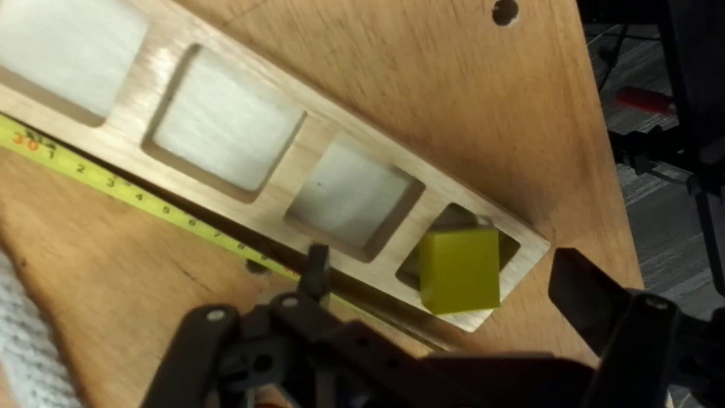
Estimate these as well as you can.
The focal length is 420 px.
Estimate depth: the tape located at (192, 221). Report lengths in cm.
15.4 centimetres, roughly.

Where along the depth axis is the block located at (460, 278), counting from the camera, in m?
Maybe 0.158 metres.

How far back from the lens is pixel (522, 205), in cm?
About 17.7 centimetres from the camera.

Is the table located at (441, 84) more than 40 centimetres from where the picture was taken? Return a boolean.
False

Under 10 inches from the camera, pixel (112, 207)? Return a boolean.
True

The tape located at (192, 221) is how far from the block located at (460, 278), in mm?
102 millimetres or so.

